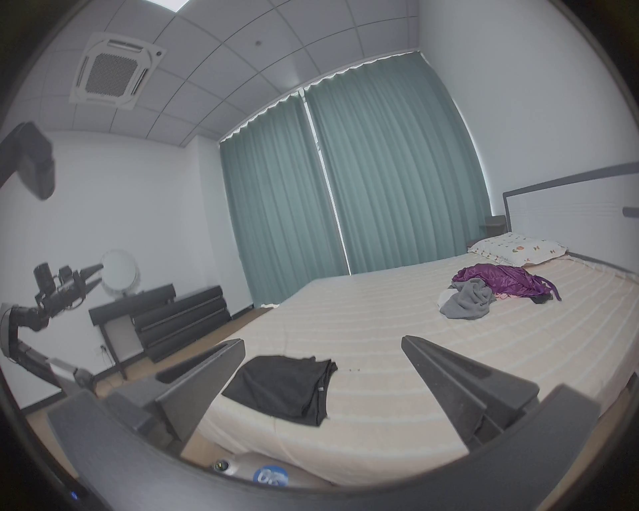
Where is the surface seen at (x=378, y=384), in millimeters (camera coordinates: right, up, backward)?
(151, -328, -363)

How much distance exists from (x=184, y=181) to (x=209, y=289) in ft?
5.85

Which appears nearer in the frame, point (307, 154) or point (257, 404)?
point (257, 404)

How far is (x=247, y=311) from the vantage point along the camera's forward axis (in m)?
2.47

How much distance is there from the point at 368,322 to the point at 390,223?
52.32 inches

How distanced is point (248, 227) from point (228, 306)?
1178mm

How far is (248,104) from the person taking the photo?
5.996 feet

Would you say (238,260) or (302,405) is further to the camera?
(238,260)

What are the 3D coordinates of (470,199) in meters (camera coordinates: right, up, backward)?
(1.568, 0.580, -1.377)

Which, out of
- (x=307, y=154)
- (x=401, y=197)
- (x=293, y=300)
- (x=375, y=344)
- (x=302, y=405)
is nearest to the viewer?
(x=302, y=405)

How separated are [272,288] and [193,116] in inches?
107.61

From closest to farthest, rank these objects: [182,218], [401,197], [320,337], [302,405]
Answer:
[302,405] < [320,337] < [401,197] < [182,218]

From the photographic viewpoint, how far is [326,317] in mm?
842

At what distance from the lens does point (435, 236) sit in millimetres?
1589

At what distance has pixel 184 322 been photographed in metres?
1.65

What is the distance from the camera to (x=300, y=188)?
2035mm

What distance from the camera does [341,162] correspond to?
178.4cm

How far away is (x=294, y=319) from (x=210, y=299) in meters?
1.74

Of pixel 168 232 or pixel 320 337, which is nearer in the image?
pixel 320 337

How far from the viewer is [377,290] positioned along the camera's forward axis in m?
1.04

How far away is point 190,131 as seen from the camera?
1856 millimetres

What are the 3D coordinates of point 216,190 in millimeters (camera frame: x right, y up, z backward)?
(-1571, 999, -2319)

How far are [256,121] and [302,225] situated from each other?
1787 millimetres
